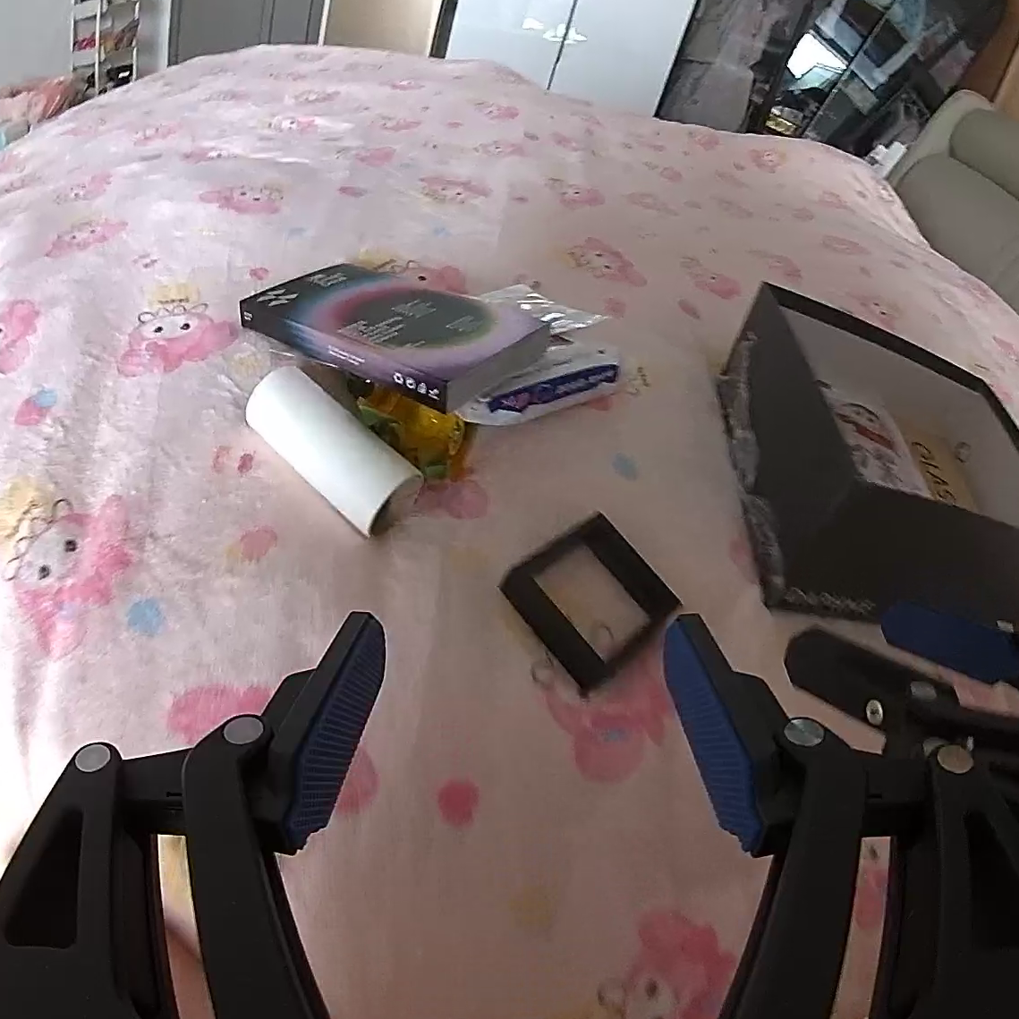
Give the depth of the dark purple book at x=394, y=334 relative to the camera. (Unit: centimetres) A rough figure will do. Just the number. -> 30
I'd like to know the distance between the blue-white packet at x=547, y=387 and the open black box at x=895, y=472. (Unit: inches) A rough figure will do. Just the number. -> 12
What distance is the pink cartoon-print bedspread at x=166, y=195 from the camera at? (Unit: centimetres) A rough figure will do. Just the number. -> 42
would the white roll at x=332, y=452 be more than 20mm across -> Yep.
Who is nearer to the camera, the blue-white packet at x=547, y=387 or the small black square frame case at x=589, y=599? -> small black square frame case
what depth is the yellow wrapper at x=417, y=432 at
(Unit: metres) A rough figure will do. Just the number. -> 0.30
